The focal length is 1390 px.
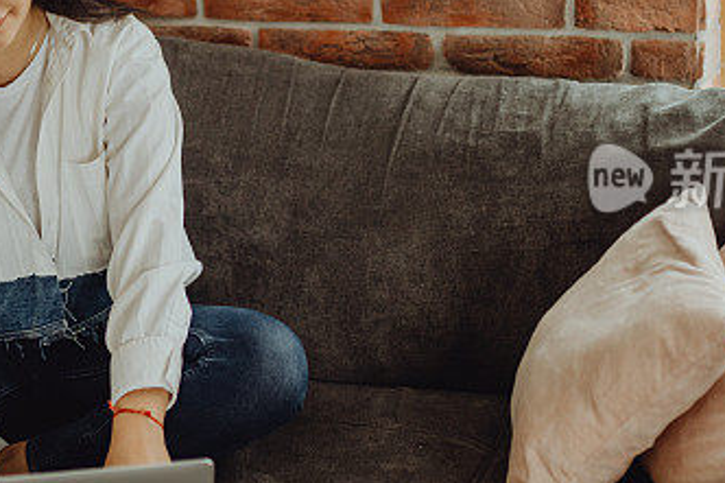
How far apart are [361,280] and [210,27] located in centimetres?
65

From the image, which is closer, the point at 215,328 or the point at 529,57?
the point at 215,328

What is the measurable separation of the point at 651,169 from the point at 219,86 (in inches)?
25.0

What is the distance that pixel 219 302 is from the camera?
202 centimetres

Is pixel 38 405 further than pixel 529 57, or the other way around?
pixel 529 57

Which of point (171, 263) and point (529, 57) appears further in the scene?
point (529, 57)

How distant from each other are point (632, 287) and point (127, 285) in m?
0.59

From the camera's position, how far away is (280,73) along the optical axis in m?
2.08

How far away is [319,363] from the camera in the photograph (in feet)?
6.54

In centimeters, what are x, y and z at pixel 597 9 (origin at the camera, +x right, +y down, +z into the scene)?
(36, -35, 217)

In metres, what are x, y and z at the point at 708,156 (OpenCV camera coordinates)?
(0.44, -0.11, 1.85)

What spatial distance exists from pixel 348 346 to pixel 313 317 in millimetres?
63

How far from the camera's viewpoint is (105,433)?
5.45ft

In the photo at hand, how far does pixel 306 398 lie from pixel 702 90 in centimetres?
68

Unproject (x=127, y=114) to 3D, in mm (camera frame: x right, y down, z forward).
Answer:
(-298, -161, 1743)

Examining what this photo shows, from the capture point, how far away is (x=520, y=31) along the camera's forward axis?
222 centimetres

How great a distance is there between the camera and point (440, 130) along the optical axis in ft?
6.44

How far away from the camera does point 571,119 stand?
1930 mm

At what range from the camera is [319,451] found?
5.83ft

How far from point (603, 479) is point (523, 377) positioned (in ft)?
0.58

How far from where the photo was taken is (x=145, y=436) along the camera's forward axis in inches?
61.5
